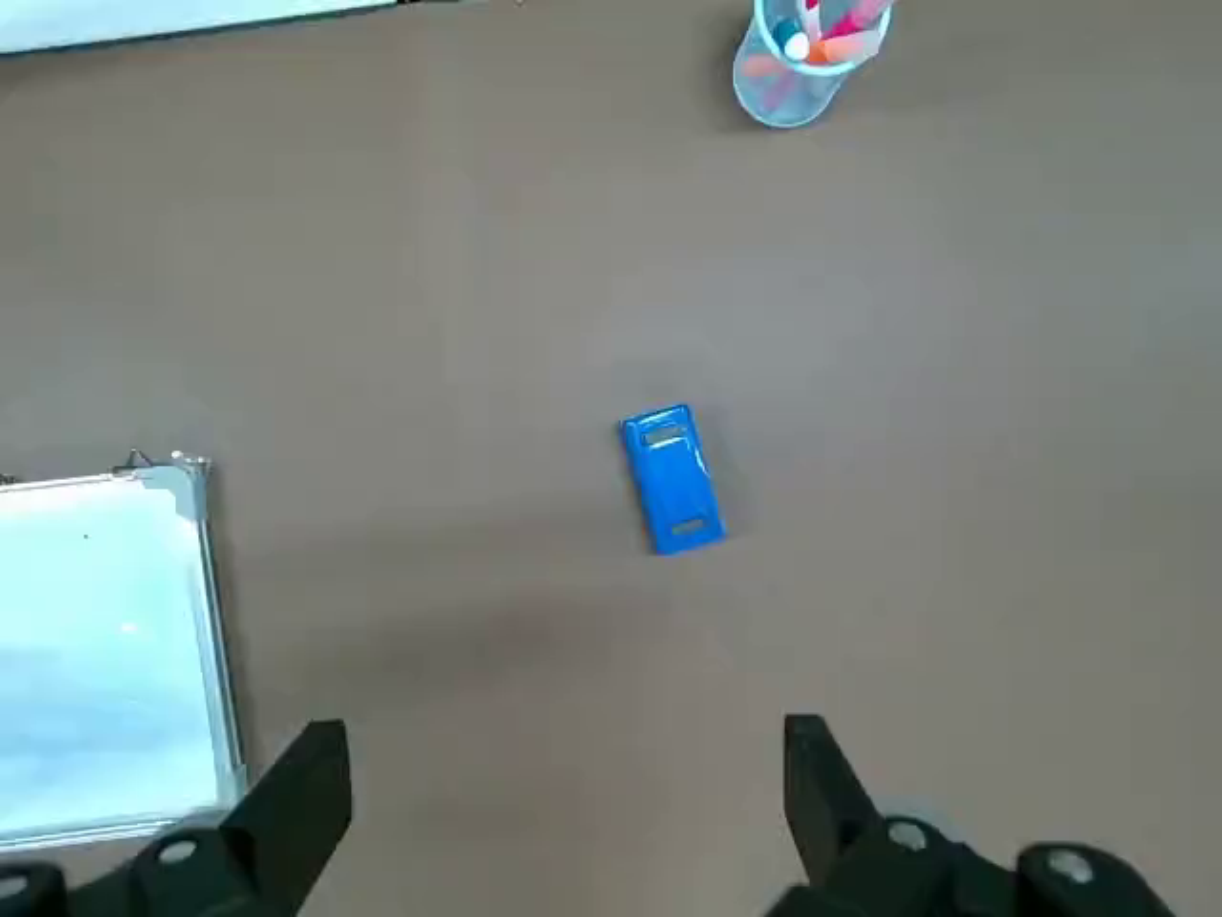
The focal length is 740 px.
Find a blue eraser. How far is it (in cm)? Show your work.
Position in the image: (671, 478)
Opposite edges: (653, 412), (691, 548)
Size in the image = √((691 - 653)² + (548 - 412)²) = 141 px
Actual size ≈ 10.7 cm
Distance from the camera = focal length · actual size / size in the image = 740 · 10.7 / 141 = 56.2 cm
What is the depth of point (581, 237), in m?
0.582
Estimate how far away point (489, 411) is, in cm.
58.8
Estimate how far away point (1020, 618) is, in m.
0.598
